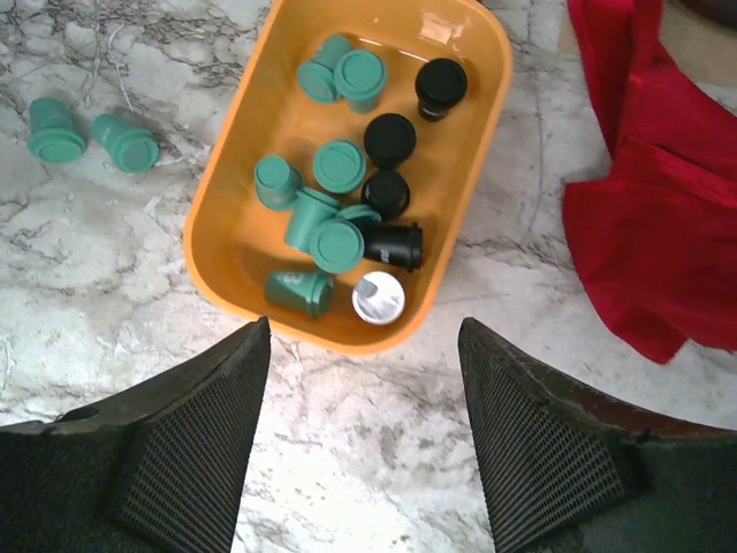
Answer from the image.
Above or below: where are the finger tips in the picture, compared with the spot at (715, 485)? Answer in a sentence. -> In the picture, the finger tips are above the spot at (715, 485).
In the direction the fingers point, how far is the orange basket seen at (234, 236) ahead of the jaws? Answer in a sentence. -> Looking down the gripper's axis, the fingertips are behind the orange basket seen at (234, 236) by 6.3in.
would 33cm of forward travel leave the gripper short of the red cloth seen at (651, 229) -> No
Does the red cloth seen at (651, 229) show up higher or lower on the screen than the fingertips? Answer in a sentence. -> The red cloth seen at (651, 229) is higher in the photo.
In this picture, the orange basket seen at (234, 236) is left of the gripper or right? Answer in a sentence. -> Compared with the jaws, the orange basket seen at (234, 236) is off to the left.
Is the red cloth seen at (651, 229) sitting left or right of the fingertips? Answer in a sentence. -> With respect to the fingers, the red cloth seen at (651, 229) is located on the right.
